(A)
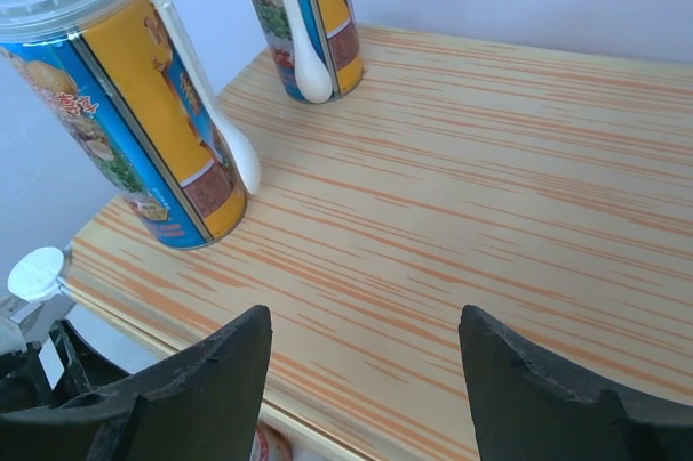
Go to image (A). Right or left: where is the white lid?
left

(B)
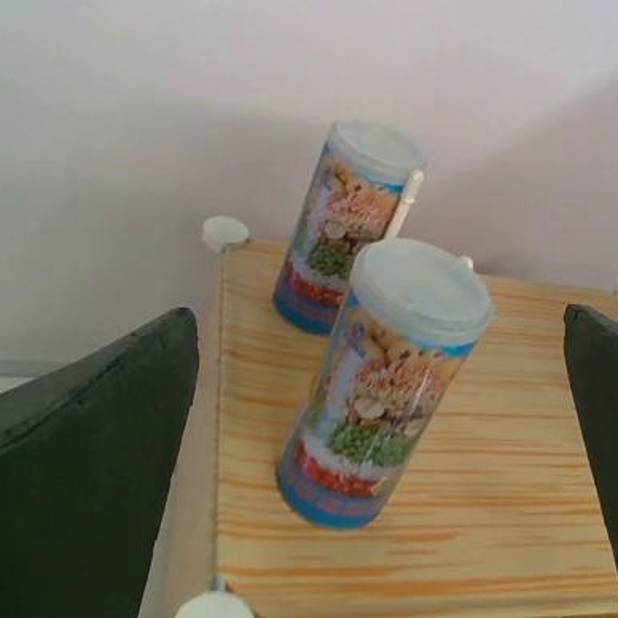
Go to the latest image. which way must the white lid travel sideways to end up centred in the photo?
left

